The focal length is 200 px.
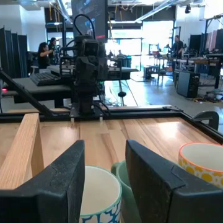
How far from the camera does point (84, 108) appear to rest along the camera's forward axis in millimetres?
756

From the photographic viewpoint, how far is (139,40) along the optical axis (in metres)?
5.610

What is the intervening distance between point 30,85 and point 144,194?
114.8cm

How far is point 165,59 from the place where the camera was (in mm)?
5703

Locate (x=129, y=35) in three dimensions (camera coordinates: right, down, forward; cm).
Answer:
(46.7, -211.0, 565.4)

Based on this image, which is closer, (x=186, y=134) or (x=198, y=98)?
(x=186, y=134)

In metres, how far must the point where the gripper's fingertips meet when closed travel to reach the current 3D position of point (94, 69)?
0.444

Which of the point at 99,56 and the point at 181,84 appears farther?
the point at 181,84

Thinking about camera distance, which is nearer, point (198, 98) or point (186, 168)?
point (186, 168)

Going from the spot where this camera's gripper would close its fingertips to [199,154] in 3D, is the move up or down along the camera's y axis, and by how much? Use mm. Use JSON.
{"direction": "down", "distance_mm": 48}

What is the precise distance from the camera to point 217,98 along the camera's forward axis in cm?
466.9

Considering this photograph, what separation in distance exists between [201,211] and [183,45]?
6098mm

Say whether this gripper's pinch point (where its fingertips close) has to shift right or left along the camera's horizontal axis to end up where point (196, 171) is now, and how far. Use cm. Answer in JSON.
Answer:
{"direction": "right", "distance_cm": 11.5}

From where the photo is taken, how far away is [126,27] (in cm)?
558.9

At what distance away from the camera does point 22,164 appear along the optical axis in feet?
0.503

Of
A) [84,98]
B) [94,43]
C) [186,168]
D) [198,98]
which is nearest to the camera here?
[186,168]

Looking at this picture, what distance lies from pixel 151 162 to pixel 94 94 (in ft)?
2.232

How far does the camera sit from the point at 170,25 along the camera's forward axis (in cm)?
575.8

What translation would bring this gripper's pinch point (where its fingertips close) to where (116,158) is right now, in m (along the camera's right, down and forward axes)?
(0.014, 0.096, 0.390)

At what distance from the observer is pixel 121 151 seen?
0.533 m

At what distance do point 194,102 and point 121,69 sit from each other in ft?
13.450

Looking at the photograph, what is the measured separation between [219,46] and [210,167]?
5.028 metres

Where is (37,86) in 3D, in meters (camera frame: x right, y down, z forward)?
(-0.410, -0.139, 1.073)

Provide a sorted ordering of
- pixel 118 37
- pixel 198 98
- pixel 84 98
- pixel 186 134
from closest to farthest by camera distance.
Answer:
pixel 186 134
pixel 84 98
pixel 198 98
pixel 118 37

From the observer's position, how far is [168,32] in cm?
579.0

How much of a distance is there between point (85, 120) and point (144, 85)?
4857 millimetres

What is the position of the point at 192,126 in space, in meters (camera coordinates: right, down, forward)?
(0.273, 0.052, 0.722)
